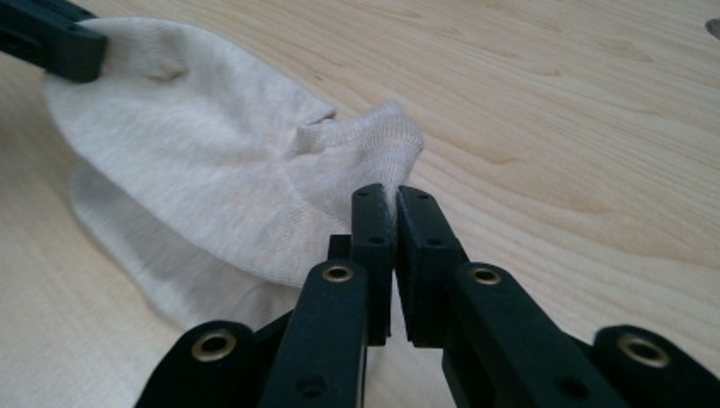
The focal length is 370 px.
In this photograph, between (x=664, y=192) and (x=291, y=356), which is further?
(x=664, y=192)

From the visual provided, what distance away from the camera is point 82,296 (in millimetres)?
156

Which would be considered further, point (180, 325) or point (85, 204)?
point (85, 204)

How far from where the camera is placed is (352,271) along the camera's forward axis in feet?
0.24

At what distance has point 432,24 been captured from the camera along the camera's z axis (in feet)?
0.95

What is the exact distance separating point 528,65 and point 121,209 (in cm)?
26.9

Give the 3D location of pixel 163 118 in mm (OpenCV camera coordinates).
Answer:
(-83, -37, 156)

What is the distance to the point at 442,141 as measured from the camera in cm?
21.3

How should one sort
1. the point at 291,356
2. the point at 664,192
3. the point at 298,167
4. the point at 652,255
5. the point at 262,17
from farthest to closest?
the point at 262,17
the point at 664,192
the point at 652,255
the point at 298,167
the point at 291,356

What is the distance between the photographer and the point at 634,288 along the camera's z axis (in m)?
0.16

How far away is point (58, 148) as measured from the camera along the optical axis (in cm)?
20.6

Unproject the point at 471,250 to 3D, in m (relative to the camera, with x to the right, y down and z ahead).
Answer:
(0.052, 0.021, 0.171)

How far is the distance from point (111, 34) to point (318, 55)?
14.0 centimetres

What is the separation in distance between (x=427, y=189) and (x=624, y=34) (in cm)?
23.4

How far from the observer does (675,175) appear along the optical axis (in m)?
0.20

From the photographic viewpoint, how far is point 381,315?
0.260 feet

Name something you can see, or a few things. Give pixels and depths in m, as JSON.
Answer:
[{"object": "cloth", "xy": [230, 170], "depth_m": 0.144}]

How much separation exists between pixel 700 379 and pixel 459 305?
0.03 metres
